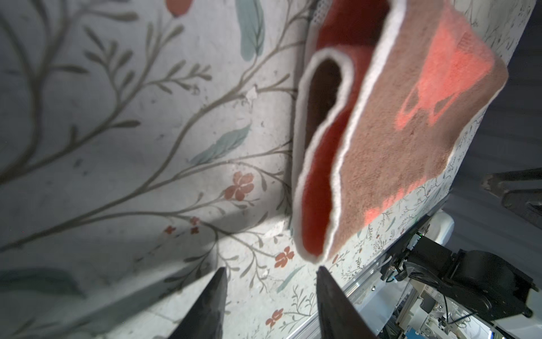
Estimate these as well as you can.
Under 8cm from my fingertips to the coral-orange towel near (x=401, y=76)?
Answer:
No
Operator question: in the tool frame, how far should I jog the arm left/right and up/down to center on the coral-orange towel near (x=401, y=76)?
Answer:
6.7cm to the right, then 8.4cm up
